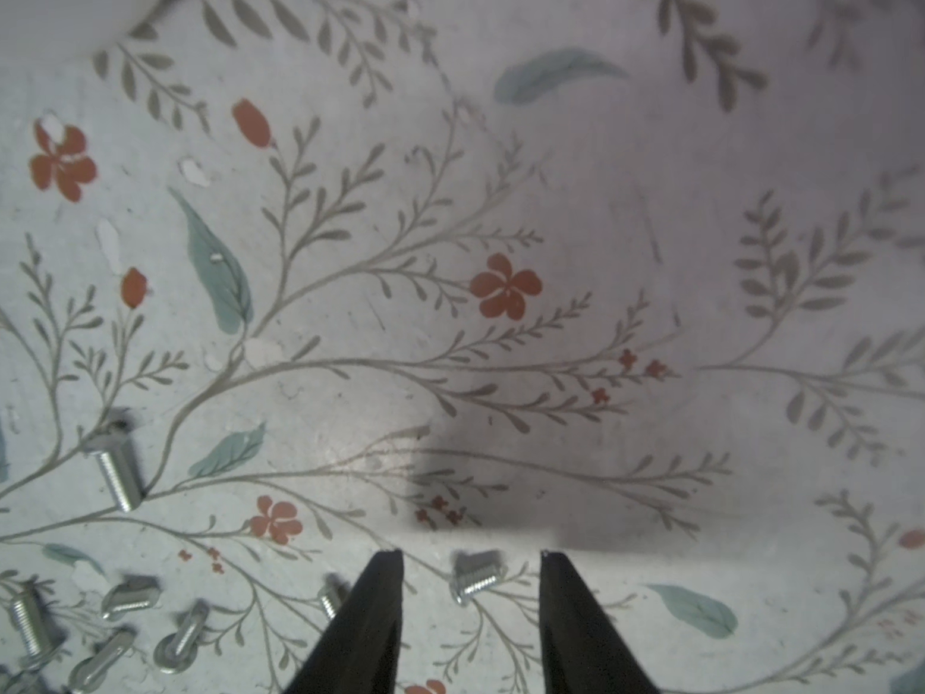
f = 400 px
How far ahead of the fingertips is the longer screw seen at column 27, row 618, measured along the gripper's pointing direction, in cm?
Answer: 1.6 centimetres.
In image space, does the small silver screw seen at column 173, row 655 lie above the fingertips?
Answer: No.
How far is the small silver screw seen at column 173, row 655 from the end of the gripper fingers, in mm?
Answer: It measures 102 millimetres.
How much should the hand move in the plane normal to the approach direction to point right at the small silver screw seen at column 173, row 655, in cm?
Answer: Go 9.1 centimetres left and 4.5 centimetres down.
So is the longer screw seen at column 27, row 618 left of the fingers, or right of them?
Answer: Left, judging by the image.
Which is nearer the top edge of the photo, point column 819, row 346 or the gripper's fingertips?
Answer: Point column 819, row 346 is closer to the top edge than the gripper's fingertips.
